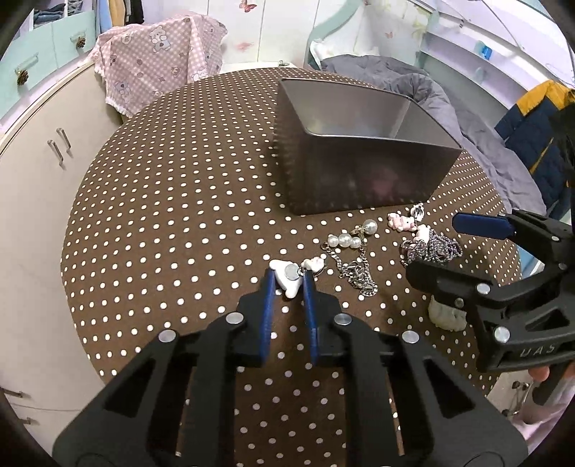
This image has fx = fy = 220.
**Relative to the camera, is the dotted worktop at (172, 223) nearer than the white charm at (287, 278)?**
Nope.

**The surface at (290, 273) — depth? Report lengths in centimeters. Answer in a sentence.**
The camera sees the surface at (290, 273) at a depth of 12.6 cm.

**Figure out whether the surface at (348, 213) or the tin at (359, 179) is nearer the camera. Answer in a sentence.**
In the depth comparison of the tin at (359, 179) and the surface at (348, 213), the closer one is the tin at (359, 179).

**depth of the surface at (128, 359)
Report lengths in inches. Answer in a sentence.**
The distance between the lens and the surface at (128, 359) is 3.4 in.

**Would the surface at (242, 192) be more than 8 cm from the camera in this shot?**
Yep.

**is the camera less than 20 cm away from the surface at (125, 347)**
Yep.

